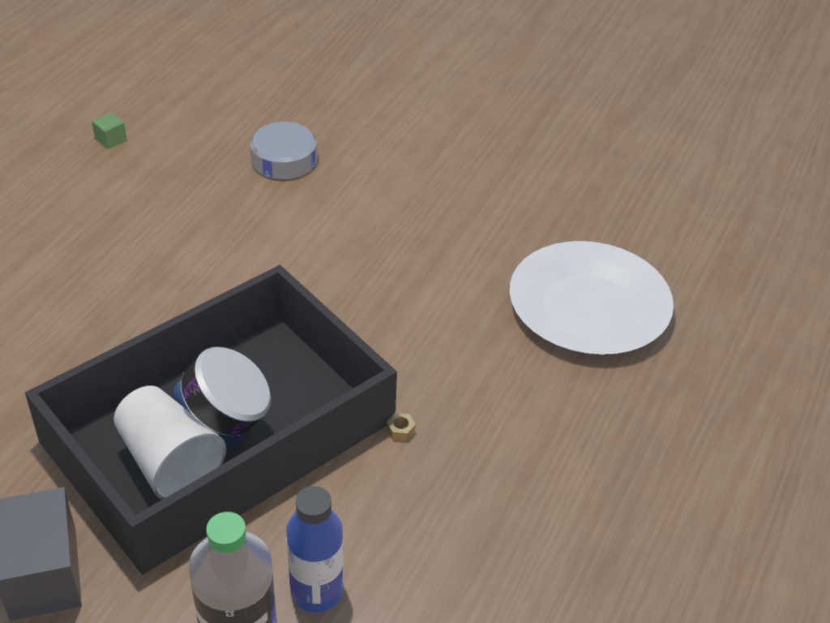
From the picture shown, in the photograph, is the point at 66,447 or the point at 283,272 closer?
the point at 66,447

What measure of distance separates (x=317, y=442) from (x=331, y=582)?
160 millimetres

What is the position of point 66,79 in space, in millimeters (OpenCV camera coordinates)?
(-485, -322, 1658)

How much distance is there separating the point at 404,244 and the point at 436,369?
0.207 meters

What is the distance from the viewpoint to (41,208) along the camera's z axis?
57.40 inches

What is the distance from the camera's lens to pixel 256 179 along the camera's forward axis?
151.5 cm

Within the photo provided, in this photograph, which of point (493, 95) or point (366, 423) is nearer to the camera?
point (366, 423)

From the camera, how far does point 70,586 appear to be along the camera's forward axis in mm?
1043

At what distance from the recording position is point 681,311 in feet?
4.498

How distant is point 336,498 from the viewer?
3.817ft

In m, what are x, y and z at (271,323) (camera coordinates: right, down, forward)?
(-0.159, 0.013, 1.325)

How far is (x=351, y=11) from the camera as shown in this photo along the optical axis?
1816mm

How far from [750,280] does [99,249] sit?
0.772 meters

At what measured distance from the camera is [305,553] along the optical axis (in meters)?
1.009

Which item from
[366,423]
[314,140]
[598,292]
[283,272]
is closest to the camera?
[366,423]

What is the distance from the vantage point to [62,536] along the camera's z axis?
1045mm

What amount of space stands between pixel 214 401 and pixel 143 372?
0.498 feet

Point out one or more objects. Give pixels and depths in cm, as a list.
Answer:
- bottle (314, 552): 100.7 cm
